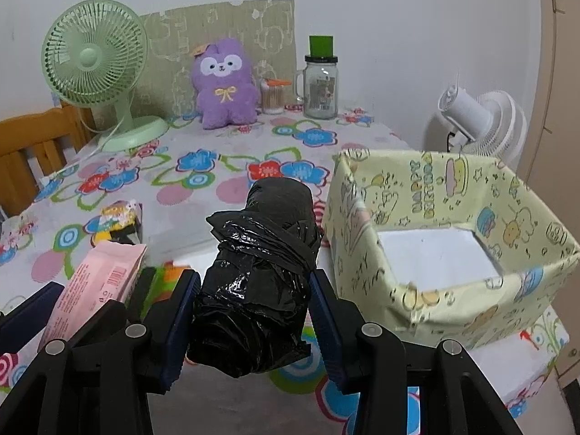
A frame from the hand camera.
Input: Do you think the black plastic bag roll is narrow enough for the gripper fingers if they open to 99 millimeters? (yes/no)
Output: yes
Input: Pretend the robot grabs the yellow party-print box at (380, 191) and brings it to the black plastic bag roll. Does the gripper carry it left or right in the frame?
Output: left
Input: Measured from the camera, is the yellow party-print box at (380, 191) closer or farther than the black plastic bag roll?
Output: farther
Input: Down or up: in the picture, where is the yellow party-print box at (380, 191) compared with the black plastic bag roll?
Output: up
